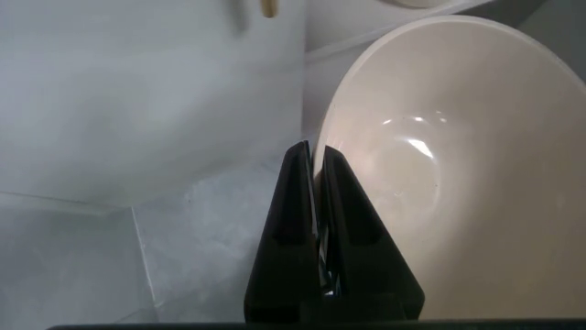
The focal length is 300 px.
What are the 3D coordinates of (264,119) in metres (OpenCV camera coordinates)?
(-0.040, -0.068, 0.419)

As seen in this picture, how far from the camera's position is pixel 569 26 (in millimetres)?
396

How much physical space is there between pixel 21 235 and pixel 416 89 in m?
0.52

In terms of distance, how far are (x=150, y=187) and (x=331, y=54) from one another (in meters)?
0.37

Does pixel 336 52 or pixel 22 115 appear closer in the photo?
pixel 22 115

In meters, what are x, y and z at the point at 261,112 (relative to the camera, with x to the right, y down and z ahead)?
(-0.041, -0.073, 0.391)

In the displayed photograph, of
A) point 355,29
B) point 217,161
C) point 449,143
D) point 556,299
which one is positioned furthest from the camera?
point 217,161

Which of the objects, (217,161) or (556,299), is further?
(217,161)

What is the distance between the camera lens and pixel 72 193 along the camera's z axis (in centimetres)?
39.3

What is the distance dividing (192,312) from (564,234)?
669mm

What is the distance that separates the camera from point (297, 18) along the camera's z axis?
247 mm

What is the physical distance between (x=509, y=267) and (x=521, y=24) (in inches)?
18.78

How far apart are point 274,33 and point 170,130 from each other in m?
0.17

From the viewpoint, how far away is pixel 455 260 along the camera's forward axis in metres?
0.15

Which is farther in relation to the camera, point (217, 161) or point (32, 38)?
point (217, 161)

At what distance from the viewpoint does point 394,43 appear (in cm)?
11.9

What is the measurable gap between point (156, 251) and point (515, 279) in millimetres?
676

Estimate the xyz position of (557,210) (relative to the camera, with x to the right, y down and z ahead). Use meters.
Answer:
(0.119, 0.019, 0.133)

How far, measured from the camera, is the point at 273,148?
557 mm

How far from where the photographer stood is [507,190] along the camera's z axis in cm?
14.8

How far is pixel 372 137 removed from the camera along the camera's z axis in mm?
155

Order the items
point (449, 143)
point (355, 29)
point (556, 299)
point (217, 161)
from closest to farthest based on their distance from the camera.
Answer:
point (556, 299) → point (449, 143) → point (355, 29) → point (217, 161)

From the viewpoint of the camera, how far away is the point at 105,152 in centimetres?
32.4
